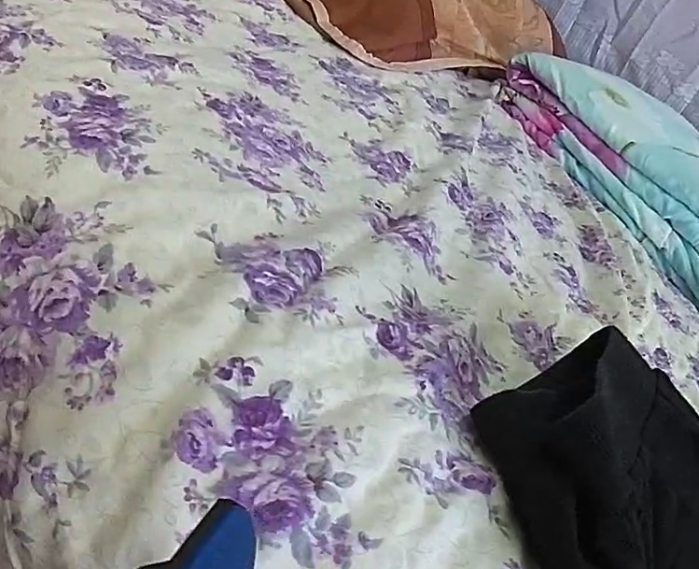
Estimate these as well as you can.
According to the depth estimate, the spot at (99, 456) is 13.7cm from the camera.
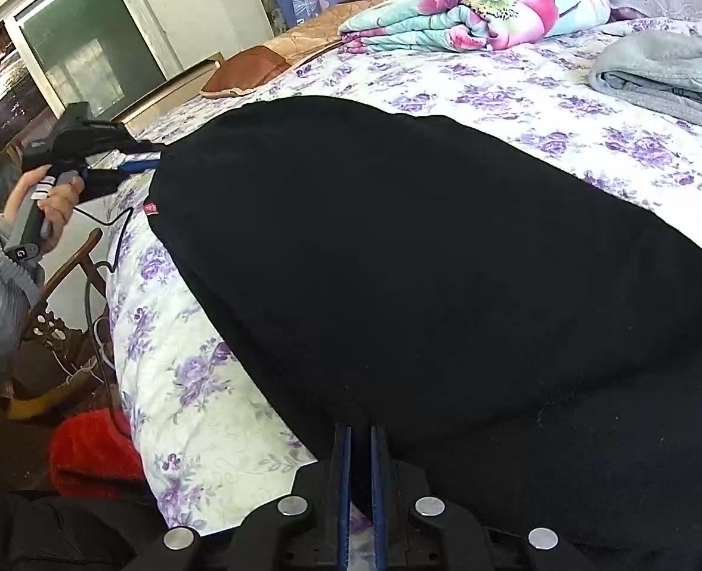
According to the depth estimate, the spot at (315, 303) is 16.4cm from the camera.
